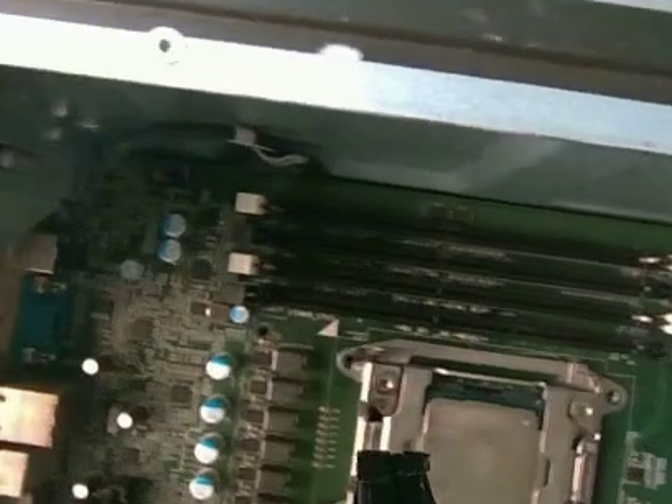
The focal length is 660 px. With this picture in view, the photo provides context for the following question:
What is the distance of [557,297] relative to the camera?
23.0 cm

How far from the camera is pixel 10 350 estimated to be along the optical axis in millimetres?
222

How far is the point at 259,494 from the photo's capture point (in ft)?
0.753

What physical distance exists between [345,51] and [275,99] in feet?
0.036

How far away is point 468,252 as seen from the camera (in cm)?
23.1

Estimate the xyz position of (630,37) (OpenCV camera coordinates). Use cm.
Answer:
(3.8, -2.8, 8.2)

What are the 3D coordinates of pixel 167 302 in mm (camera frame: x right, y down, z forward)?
(-60, 18, 234)

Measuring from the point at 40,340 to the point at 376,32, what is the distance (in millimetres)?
190

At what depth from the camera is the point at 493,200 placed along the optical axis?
0.226m

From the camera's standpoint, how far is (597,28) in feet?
0.270

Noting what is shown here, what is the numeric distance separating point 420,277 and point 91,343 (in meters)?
0.119

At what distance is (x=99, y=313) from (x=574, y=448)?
173mm

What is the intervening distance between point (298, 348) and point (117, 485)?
3.13 inches

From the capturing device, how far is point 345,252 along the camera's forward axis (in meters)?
0.232

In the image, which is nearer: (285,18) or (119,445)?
(285,18)

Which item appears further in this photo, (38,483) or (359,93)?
(38,483)

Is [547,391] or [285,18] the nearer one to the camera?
[285,18]

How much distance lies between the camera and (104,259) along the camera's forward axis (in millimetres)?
234

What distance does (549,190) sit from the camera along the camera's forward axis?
0.207 meters

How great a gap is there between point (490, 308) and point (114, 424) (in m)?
0.137

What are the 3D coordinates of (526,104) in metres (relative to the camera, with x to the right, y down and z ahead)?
(0.025, -0.019, 0.084)
